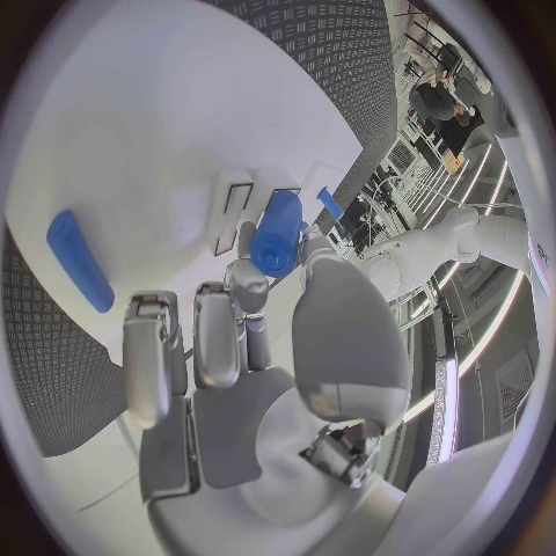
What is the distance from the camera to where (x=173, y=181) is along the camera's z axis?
2.60 inches

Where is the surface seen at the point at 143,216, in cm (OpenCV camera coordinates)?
(-6.8, -2.6, 6.4)

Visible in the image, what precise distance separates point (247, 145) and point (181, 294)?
124 mm

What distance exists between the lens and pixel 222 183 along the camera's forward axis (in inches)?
3.36

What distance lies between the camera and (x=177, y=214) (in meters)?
0.082

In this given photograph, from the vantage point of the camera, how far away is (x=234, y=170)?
0.298ft

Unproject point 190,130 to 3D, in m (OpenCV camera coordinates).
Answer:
(-0.038, -0.054, 0.055)

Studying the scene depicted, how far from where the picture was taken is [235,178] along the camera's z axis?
0.286 feet

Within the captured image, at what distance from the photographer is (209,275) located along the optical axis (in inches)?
6.27

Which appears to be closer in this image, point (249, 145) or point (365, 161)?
point (249, 145)

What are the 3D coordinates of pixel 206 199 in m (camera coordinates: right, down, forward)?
(-0.042, -0.040, 0.092)

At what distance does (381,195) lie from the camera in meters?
0.573

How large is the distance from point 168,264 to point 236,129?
8.8 centimetres

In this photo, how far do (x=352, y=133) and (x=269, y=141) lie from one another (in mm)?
153

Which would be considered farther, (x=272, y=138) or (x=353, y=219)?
(x=353, y=219)

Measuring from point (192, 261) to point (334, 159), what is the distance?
0.195 meters

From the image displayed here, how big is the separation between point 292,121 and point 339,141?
0.104 metres

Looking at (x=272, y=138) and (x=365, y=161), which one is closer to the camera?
(x=272, y=138)

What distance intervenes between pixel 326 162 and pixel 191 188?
161 millimetres

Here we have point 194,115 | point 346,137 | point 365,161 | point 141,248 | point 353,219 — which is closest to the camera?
point 194,115

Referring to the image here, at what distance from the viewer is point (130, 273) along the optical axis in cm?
7.7

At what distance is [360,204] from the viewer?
1.418m

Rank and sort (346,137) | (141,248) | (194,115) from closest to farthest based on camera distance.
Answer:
(194,115) → (141,248) → (346,137)
